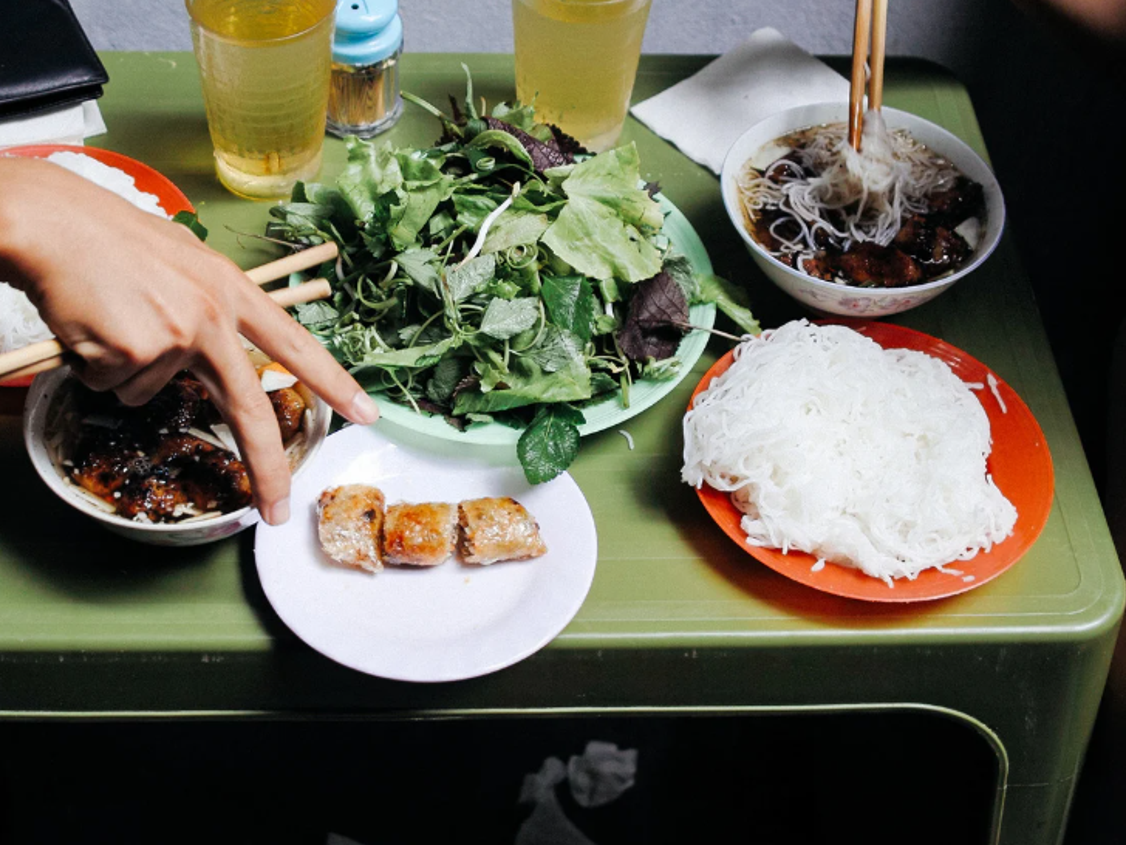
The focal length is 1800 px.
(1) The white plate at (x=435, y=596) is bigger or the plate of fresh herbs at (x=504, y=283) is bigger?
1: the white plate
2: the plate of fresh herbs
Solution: 2
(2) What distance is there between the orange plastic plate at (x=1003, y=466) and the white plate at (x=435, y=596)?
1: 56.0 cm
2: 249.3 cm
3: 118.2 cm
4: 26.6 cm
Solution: 4
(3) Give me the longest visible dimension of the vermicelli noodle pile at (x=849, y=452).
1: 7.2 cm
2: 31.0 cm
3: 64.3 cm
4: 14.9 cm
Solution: 4
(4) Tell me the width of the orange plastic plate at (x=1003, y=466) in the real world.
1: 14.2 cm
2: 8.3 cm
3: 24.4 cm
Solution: 1
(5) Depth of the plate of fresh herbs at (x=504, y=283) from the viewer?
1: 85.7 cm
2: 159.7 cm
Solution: 1
